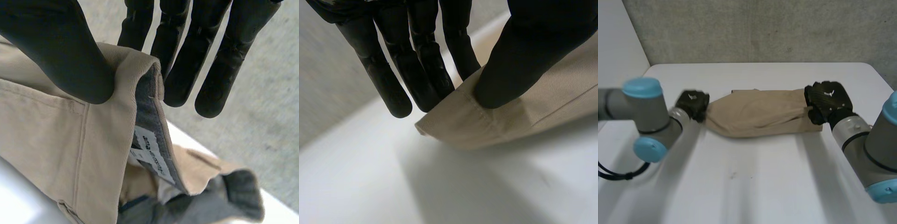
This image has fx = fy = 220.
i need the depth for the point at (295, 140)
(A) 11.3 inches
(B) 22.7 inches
(B)
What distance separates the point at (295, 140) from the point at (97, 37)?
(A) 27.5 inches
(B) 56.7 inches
(A)
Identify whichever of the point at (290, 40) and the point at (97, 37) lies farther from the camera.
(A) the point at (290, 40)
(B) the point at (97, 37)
(B)
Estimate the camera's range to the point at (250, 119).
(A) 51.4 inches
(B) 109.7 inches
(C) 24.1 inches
(C)
